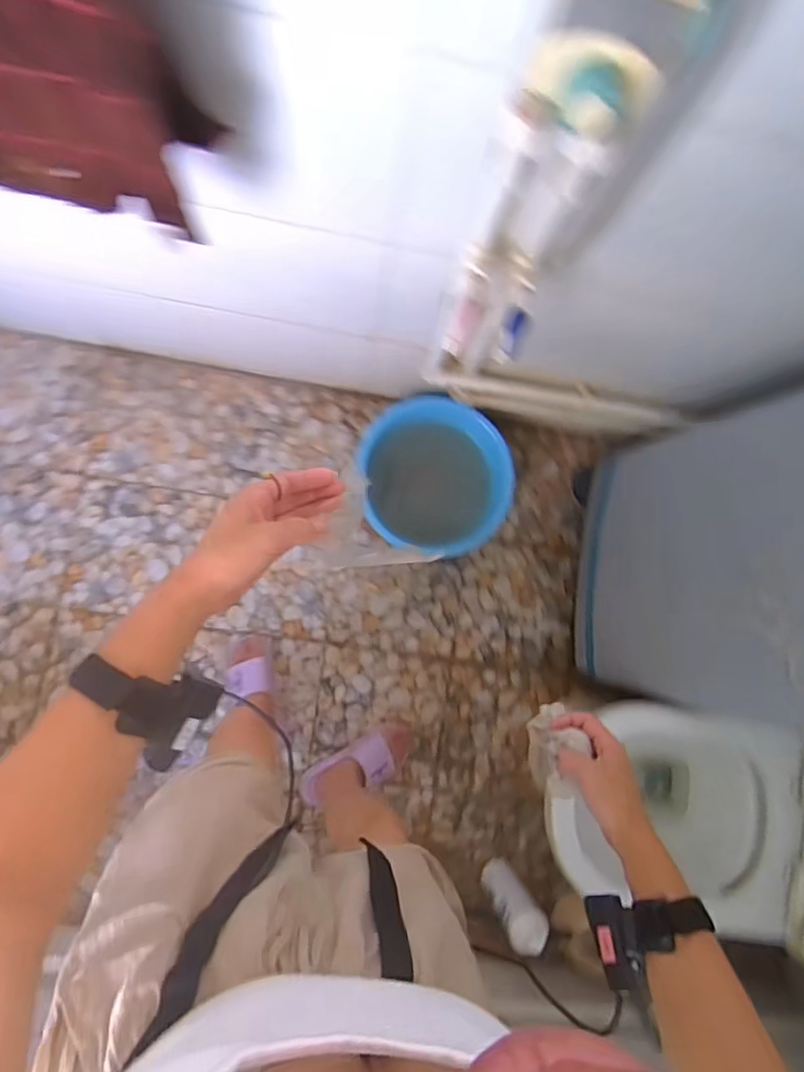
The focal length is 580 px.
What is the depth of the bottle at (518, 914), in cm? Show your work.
Endpoints: (492, 858), (539, 956)
Real size ≈ 23.9 cm
Size in the image = √((539 - 492)² + (956 - 858)²) = 109 px
Depth = focal length · real size / size in the image = 580 · 23.9 / 109 = 127.2 cm
